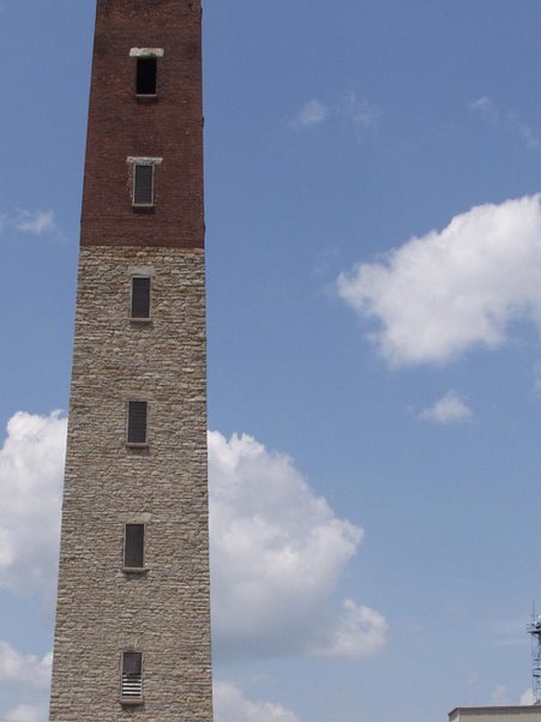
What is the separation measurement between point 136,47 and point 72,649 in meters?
18.2

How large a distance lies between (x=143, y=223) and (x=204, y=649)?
1247 cm

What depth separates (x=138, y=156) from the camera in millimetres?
41412

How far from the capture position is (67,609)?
36.4 metres

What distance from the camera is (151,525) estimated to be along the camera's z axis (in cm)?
3725

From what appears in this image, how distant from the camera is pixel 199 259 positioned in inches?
1583

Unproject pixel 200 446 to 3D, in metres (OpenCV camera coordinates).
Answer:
(-1.91, 2.35, 38.18)

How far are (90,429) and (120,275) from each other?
473cm

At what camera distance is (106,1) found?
43.1 meters

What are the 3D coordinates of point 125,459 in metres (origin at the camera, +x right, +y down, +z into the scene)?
(-3.96, 2.70, 37.85)

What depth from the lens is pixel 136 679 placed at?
36.0 m

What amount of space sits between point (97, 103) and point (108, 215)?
3.71 metres

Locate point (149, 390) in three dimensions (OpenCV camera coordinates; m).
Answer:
(-3.36, 0.82, 38.57)

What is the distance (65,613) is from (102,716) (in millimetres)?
2877

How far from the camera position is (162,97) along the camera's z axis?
42.0 metres

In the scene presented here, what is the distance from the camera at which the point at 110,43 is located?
42.6m

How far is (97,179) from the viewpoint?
41.1 metres

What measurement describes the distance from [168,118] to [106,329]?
7.00 metres
